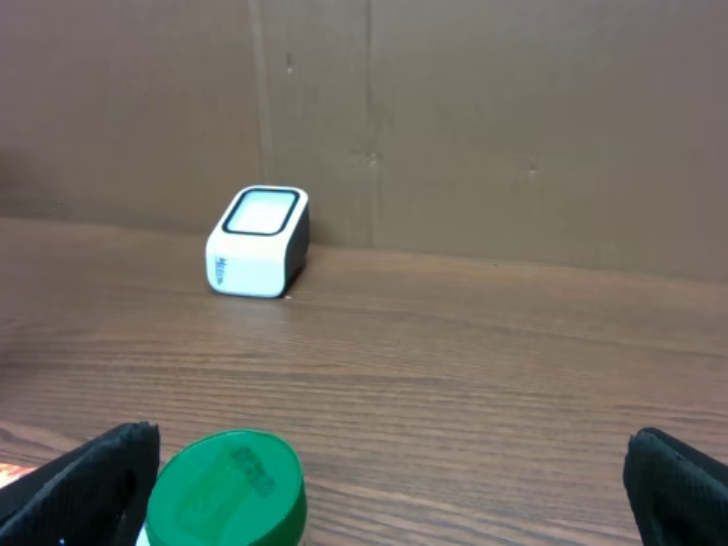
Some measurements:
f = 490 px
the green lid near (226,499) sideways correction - Left: 3 inches.
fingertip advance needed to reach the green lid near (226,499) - 3 inches.
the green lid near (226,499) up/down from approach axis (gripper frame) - Down: 4 inches.
